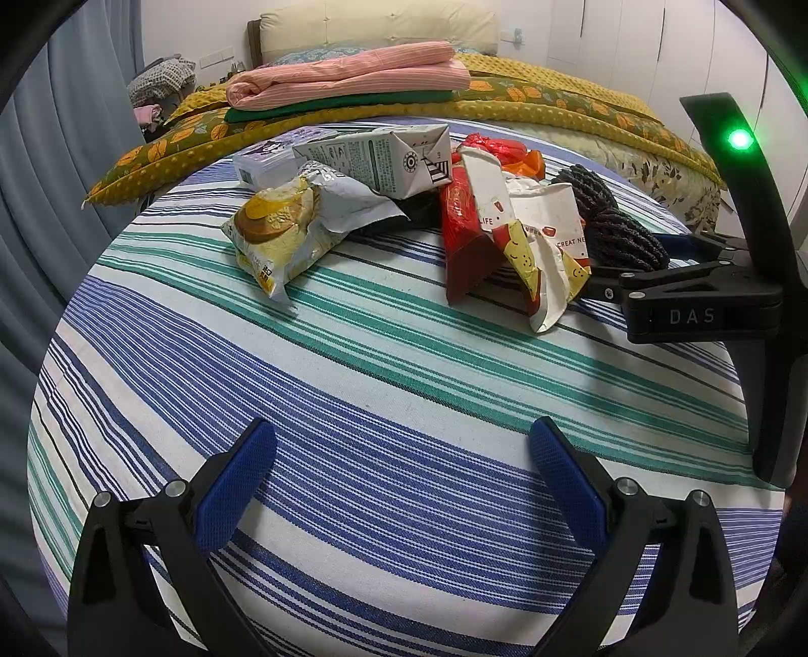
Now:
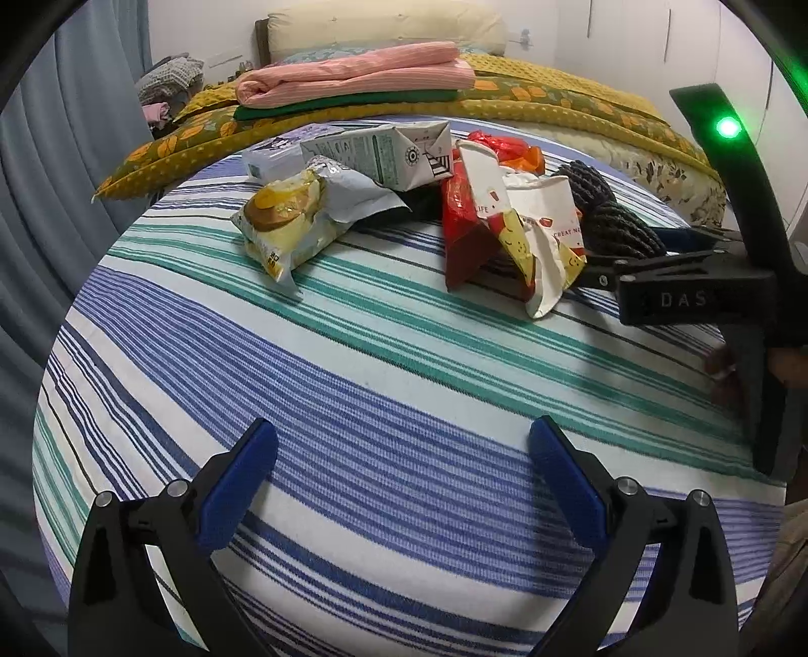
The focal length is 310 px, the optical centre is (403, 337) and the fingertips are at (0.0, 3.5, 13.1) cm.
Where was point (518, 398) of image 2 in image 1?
[523, 416]
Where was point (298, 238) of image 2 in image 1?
[292, 250]
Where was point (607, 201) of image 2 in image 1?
[610, 208]
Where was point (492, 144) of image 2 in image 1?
[490, 147]
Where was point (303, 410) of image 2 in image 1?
[300, 434]
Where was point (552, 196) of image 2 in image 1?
[555, 204]
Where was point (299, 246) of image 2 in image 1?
[292, 259]
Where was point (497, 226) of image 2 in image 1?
[502, 239]
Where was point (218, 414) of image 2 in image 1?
[212, 438]
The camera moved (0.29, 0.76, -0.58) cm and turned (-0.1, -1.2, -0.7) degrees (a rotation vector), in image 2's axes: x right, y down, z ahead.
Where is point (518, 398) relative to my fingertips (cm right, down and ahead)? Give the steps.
Same point in image 1: (523, 416)
Lens distortion: too large to triangulate
Depth: about 12.3 cm
Right of the camera: about 4.9 cm
Down from the camera: about 2.6 cm
From the fingertips = (right, down, depth) - fingertips = (4.9, 2.6, 12.3) - (0.0, 3.5, 13.1) = (4.9, -0.9, -0.8) cm
Would closing now pinch that exact spot? maybe
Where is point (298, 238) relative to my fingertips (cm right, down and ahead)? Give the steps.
Same point in image 1: (292, 250)
Lens distortion: too large to triangulate
Depth: about 14.9 cm
Right of the camera: about -5.4 cm
Down from the camera: about -5.2 cm
From the fingertips = (right, down, depth) - fingertips = (-5.4, -5.2, 14.9) - (0.0, 3.5, 13.1) = (-5.4, -8.7, 1.8) cm
Would closing now pinch that exact spot? no
